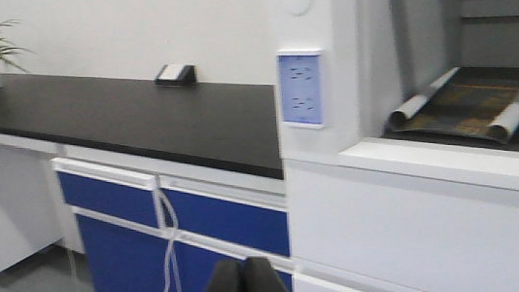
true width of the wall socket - 59 mm
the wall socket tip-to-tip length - 109 mm
